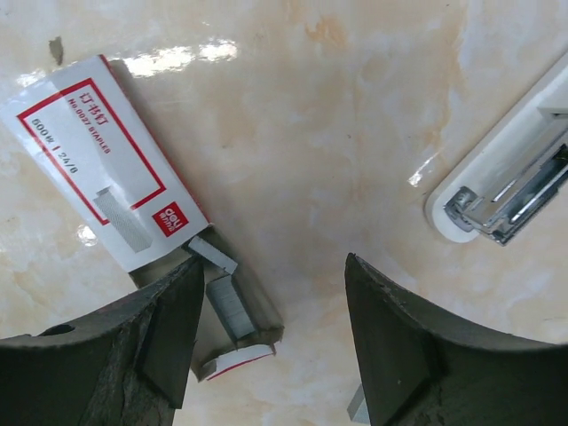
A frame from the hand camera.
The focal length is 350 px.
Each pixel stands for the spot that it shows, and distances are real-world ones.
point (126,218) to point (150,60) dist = 6 centimeters.
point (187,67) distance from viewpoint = 13 centimeters.
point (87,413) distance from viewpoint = 6 centimeters.
